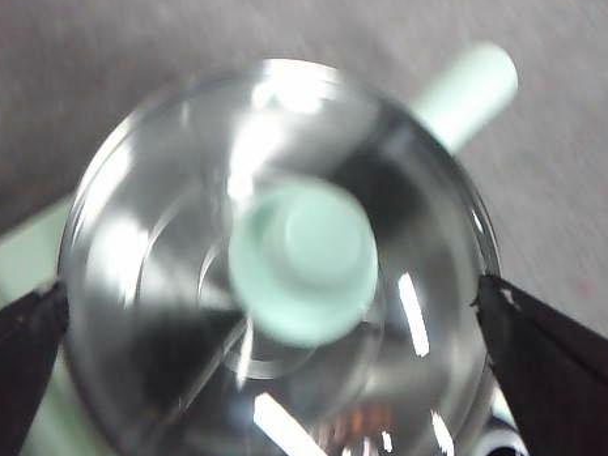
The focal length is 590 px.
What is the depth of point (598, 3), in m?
0.49
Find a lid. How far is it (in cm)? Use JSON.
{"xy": [226, 362], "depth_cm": 23.0}
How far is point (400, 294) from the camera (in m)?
0.23
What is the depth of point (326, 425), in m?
0.20
